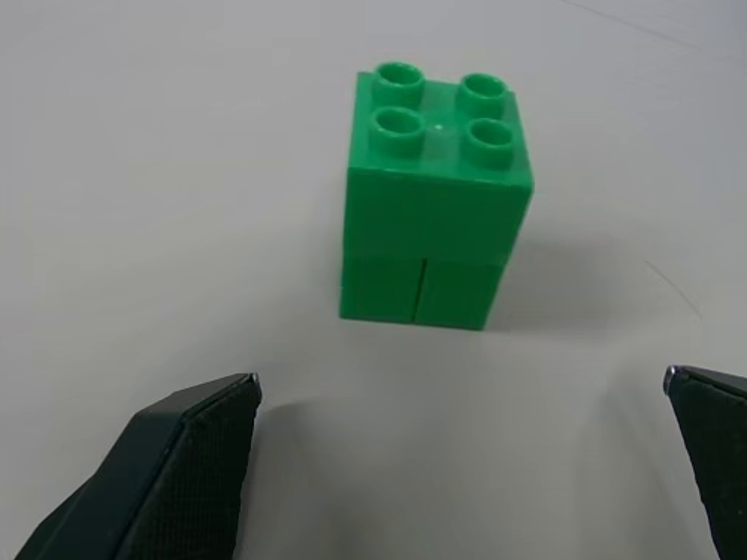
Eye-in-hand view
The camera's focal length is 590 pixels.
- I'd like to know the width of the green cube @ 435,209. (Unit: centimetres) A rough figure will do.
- 3cm
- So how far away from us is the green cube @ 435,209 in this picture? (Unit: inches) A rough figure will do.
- 4in
